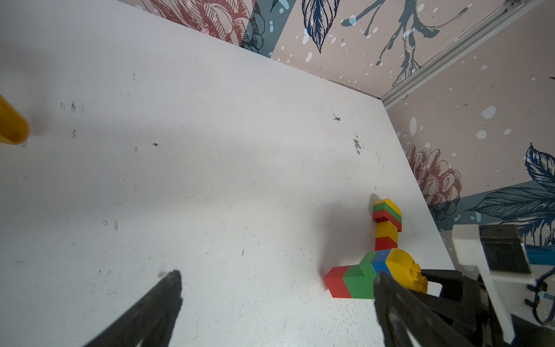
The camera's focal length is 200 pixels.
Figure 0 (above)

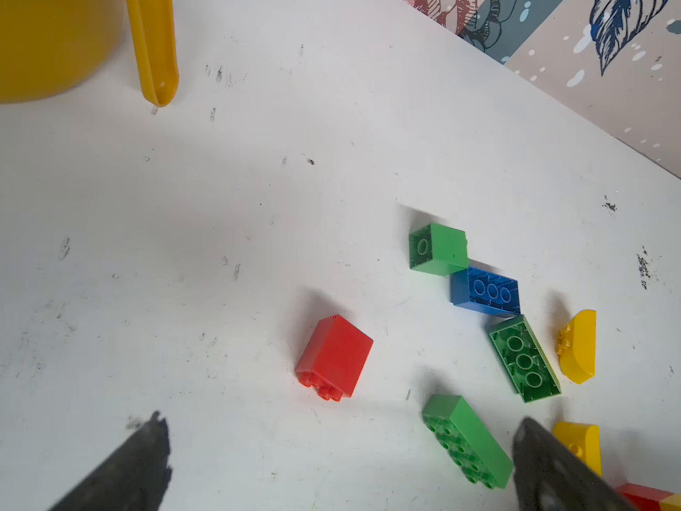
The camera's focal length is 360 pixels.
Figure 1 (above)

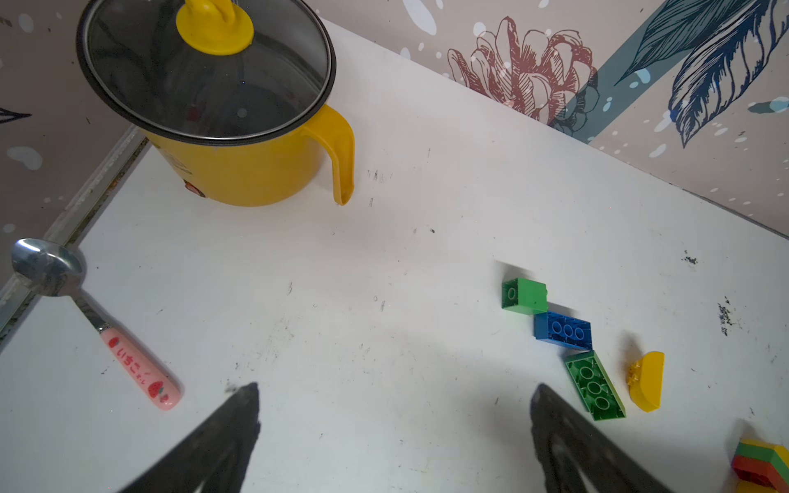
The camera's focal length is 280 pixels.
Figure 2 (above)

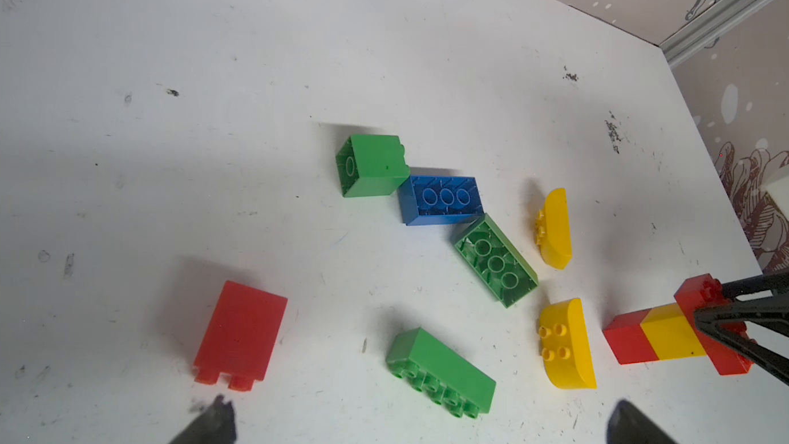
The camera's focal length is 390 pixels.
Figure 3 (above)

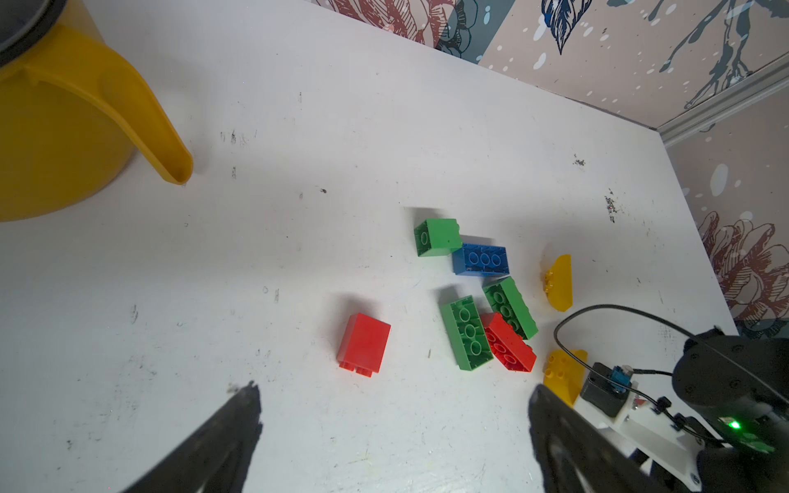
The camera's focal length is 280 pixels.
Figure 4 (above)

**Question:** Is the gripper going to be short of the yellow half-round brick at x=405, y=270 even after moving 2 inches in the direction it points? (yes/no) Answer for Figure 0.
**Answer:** Yes

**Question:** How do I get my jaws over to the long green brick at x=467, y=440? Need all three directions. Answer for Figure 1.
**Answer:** Right 3.6 inches / down 5.8 inches / forward 3.9 inches

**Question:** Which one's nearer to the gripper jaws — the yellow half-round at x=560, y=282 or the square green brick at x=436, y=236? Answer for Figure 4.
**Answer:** The square green brick

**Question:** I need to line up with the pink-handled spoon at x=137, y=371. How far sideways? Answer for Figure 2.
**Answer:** Left 8.1 inches

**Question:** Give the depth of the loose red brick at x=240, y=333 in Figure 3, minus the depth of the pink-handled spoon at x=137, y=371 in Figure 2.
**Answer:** -1.5 inches

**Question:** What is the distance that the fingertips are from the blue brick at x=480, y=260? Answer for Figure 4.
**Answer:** 9.6 inches

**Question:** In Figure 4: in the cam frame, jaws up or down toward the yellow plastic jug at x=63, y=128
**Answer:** Up

